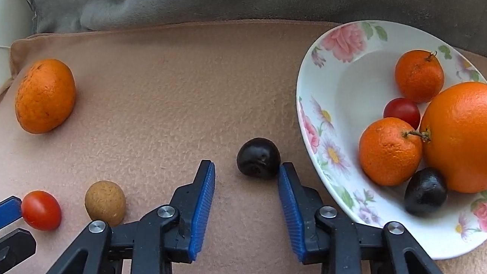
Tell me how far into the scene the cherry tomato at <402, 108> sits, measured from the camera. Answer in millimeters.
approx. 116mm

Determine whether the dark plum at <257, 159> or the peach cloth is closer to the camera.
the dark plum

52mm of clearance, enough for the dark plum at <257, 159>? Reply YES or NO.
YES

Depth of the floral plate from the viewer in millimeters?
approx. 145mm

